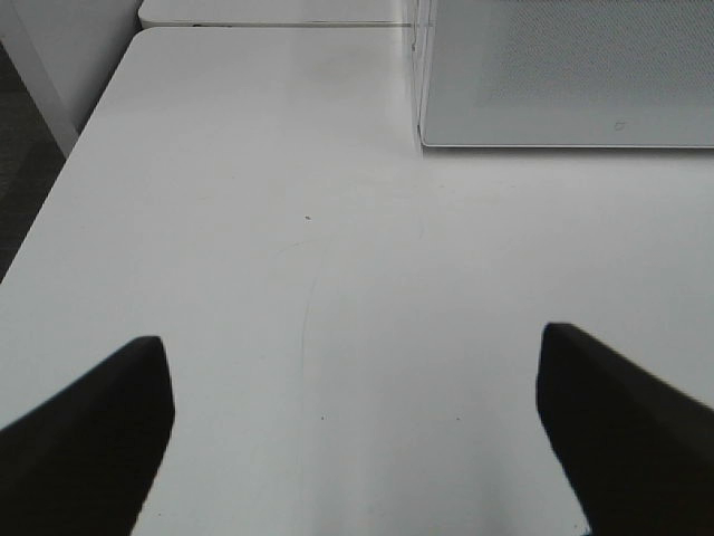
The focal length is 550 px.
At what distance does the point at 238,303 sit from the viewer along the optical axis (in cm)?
43.5

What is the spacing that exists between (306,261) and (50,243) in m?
0.224

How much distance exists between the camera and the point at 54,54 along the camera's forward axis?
562 mm

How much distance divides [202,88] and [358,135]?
199 mm

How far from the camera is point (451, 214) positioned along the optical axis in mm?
492

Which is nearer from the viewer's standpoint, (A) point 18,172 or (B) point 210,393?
(B) point 210,393

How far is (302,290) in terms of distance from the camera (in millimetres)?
441

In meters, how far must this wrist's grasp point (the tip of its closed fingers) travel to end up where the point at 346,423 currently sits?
0.263

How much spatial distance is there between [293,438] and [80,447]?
294 mm

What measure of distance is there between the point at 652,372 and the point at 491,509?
15.3 centimetres

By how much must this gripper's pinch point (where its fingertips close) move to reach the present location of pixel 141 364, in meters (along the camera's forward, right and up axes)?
(-0.015, -0.041, 0.009)

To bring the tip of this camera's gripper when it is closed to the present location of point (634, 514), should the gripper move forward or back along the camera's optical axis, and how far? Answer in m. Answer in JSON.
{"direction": "back", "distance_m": 0.034}

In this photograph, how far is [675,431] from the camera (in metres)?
0.078

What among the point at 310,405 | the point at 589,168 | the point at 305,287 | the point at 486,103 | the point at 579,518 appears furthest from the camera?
the point at 589,168

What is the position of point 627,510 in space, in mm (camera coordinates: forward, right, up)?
(88, 43, -42)

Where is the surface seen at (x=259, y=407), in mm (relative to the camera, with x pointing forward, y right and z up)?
(377, -65, -112)

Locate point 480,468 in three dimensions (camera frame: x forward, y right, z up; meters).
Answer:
(0.348, 0.079, -0.141)

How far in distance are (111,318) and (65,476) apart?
0.378 meters

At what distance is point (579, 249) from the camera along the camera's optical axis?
0.461 metres

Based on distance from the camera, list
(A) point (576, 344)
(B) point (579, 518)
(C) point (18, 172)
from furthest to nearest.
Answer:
(C) point (18, 172), (B) point (579, 518), (A) point (576, 344)

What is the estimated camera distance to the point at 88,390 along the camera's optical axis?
0.307ft

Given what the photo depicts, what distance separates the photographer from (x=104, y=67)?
0.664 m

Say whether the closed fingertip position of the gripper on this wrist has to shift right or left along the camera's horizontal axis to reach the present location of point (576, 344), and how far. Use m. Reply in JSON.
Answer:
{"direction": "right", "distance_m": 0.042}

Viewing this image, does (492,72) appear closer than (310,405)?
No

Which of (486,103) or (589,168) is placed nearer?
(486,103)

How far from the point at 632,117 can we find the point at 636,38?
81 mm

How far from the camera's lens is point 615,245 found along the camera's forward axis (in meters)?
0.463
